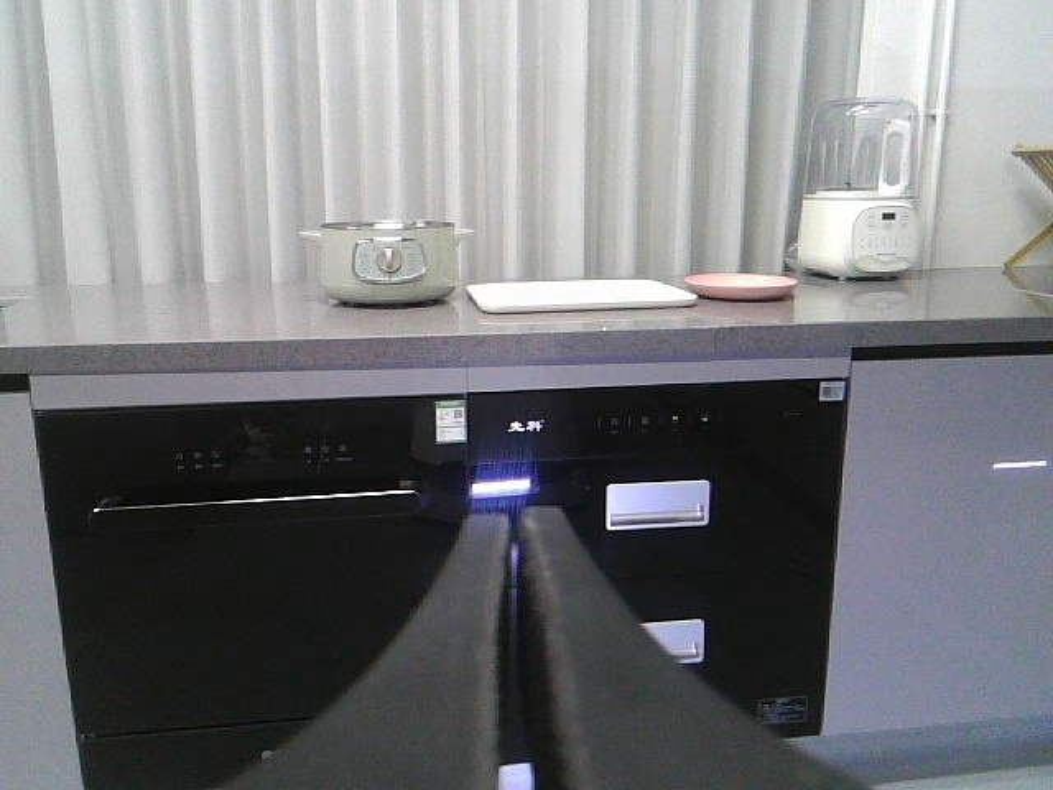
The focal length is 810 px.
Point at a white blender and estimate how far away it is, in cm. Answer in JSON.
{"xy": [858, 190], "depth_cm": 170.1}
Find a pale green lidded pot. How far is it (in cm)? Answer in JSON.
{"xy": [385, 262], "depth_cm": 132.2}
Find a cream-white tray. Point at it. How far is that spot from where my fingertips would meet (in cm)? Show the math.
Where the fingertips would meet: at (509, 564), depth: about 12.0 cm
Cream-white tray: at (583, 295), depth: about 145.1 cm
Ahead = object depth - fingertip depth = 145.1 - 12.0 = 133.1 cm
Right of the fingertips: about 13.5 cm
Down from the fingertips: about -14.9 cm
Total distance = sqrt(ahead^2 + right^2 + down^2) = sqrt(133.1^2 + 13.5^2 + (-14.9)^2) = 134.6 cm
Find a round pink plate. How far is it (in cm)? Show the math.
Position in the image: (739, 285)
Edges: (688, 288), (795, 288)
Size in the image = 795 - 688 = 107 px
True size: about 18.1 cm
Depth = focal length * true size / size in the image = 810 * 18.1 / 107 = 137.0 cm
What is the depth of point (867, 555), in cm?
131.8
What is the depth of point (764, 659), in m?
1.345
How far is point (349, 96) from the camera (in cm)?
169.2
